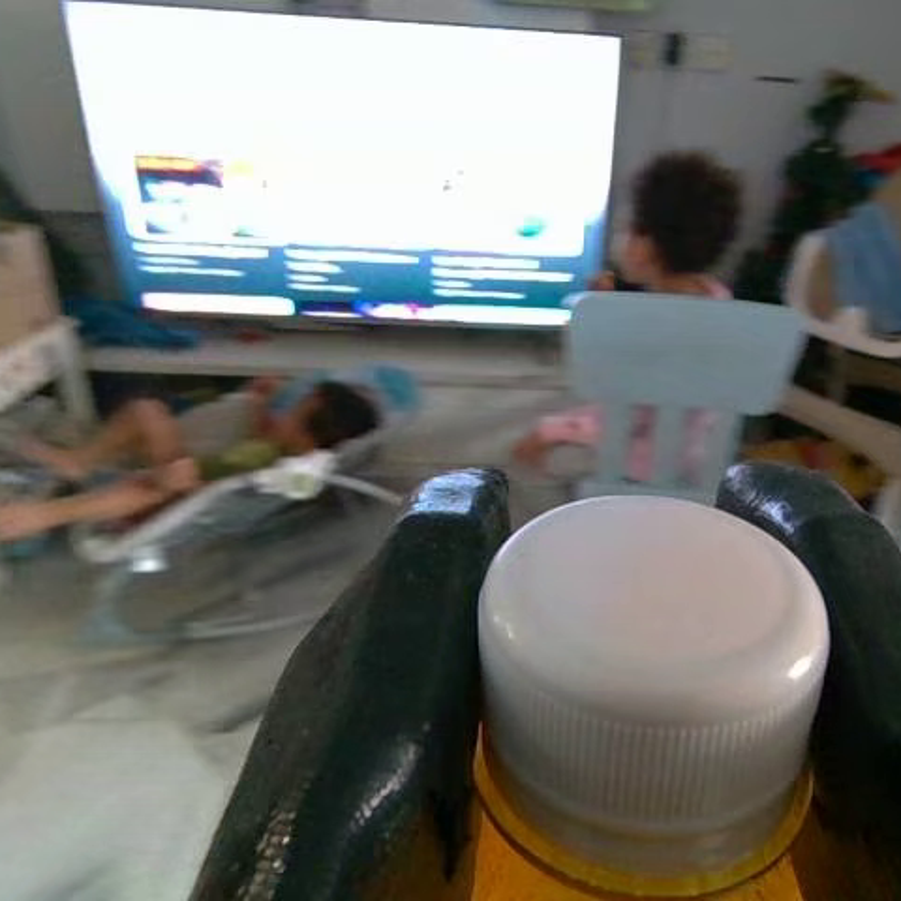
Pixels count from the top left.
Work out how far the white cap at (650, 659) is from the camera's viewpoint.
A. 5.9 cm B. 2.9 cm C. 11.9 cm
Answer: A
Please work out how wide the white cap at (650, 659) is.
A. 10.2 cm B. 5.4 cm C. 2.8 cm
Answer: C
